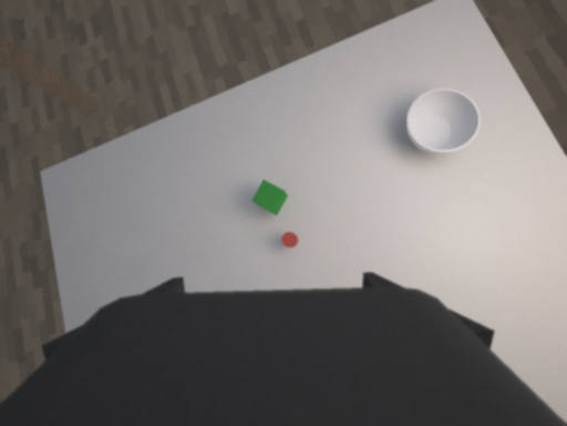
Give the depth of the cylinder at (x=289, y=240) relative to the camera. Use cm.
It's roughly 42.4cm from the lens.
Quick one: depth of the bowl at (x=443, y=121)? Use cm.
It's about 43.0cm away.
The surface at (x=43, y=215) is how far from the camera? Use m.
Roughly 1.472m from the viewpoint.
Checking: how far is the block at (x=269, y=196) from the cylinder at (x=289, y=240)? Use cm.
Just about 7.6cm.
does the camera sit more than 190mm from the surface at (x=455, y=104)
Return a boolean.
True
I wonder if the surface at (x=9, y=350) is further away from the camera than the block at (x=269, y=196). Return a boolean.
True
